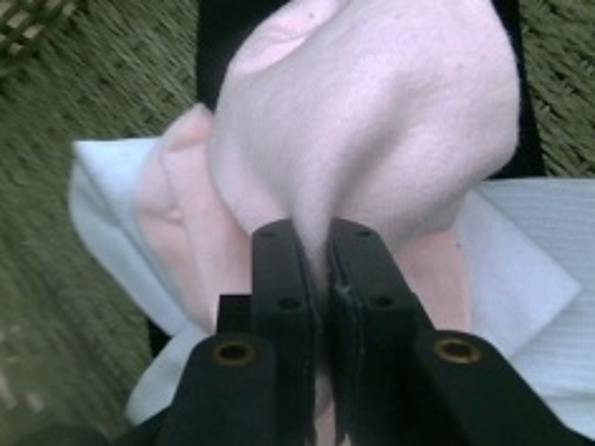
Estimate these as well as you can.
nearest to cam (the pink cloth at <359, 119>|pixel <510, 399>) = pixel <510, 399>
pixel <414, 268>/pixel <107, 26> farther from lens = pixel <107, 26>
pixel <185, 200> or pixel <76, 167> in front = pixel <185, 200>
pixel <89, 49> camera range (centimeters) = 22.9
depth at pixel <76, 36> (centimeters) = 23.1
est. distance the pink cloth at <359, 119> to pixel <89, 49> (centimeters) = 16.2
